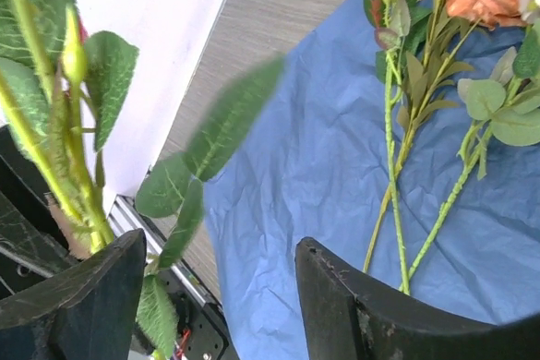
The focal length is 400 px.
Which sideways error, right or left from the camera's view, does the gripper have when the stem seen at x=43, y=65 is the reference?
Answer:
right
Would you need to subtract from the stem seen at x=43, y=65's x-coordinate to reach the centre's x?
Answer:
no
